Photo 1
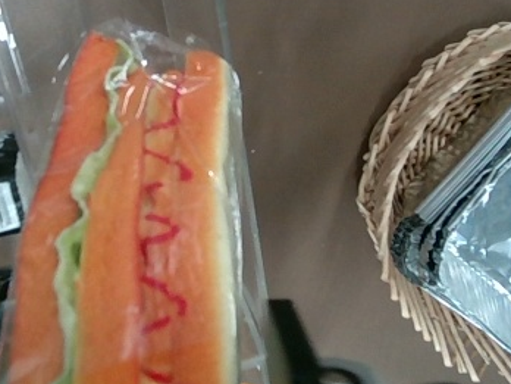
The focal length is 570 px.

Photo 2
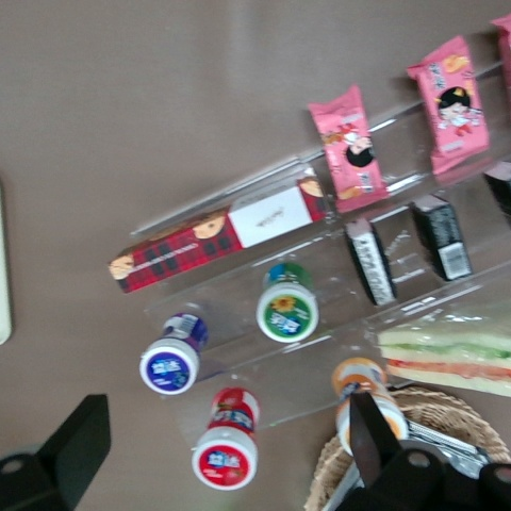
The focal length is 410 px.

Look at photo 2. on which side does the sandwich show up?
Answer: right
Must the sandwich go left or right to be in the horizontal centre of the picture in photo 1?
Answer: right
